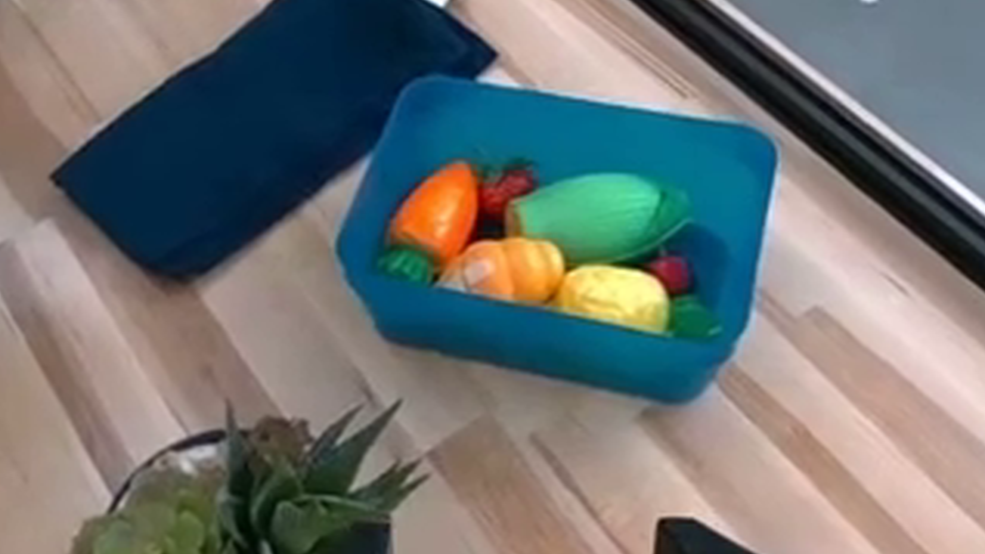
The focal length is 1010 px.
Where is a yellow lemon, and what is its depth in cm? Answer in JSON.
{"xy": [611, 298], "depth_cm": 45.6}
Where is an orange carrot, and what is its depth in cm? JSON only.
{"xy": [435, 208], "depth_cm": 50.5}
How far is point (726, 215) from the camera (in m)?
0.510
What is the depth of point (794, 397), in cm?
47.9
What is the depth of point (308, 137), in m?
0.573
